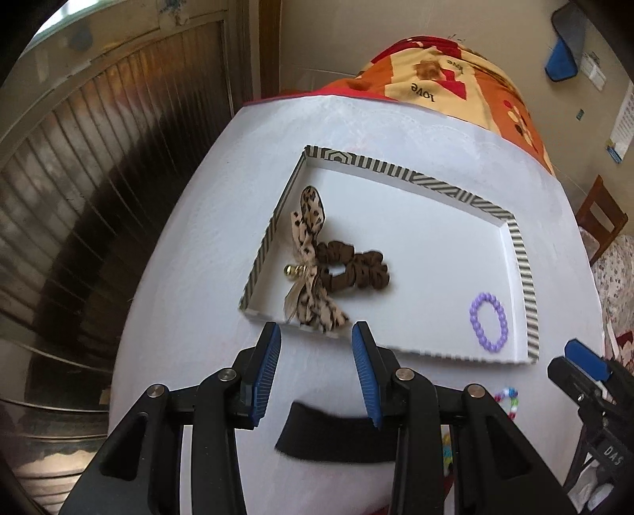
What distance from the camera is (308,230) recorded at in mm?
221

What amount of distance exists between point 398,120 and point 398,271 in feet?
0.864

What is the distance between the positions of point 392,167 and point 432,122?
166 millimetres

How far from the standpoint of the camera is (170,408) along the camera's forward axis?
6.1cm

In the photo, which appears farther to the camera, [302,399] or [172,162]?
[172,162]

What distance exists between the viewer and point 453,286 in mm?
250

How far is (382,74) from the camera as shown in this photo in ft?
1.279

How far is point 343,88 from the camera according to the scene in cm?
33.6

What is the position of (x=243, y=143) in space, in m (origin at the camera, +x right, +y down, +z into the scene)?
(-0.111, -0.185, 0.324)

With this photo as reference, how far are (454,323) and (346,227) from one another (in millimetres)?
162

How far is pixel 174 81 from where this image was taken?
0.875 feet

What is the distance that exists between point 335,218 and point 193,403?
0.243 metres

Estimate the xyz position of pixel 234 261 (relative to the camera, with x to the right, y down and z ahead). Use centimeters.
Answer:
(-8.4, -0.5, 24.0)

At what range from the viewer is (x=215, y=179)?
0.946ft

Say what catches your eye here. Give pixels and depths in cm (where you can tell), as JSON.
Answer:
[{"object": "black hairband", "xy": [337, 436], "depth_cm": 14.9}, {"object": "shallow striped tray", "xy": [522, 254], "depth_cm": 25.0}, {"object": "wooden chair", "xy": [600, 214]}, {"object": "brown scrunchie", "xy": [345, 269]}, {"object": "purple bead bracelet", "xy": [488, 322]}]

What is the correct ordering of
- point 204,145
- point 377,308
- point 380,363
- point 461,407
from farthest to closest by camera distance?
point 204,145, point 377,308, point 380,363, point 461,407

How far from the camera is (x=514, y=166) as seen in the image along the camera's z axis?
1.085 ft

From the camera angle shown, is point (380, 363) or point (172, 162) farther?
point (172, 162)
